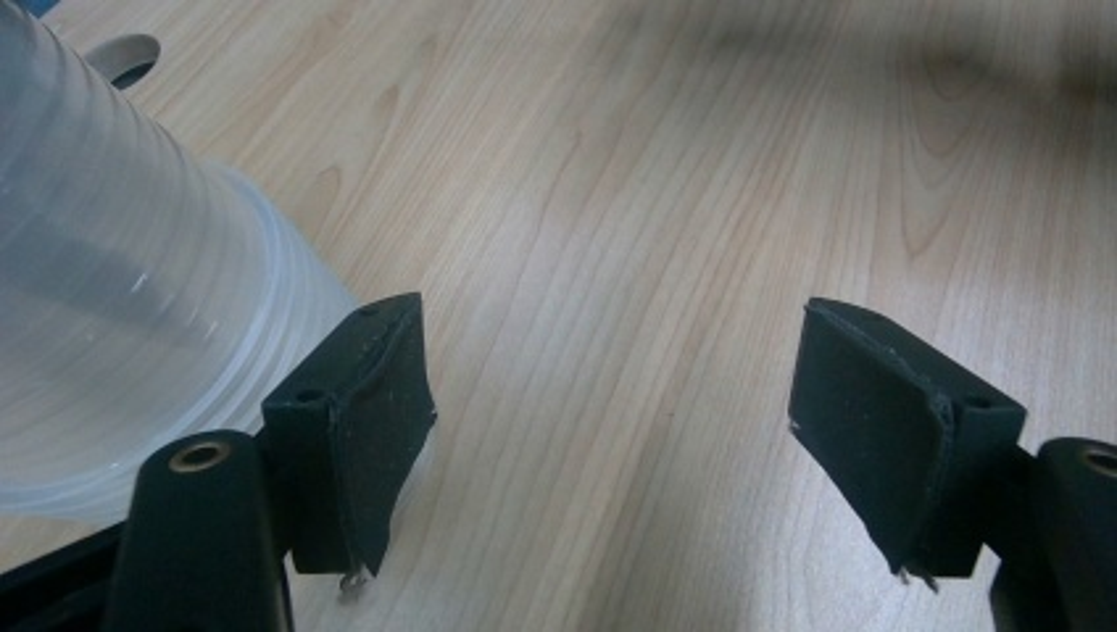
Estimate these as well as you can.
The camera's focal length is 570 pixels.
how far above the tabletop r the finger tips 67 mm
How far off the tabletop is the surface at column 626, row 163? 0 mm
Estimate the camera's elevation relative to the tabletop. 170 mm
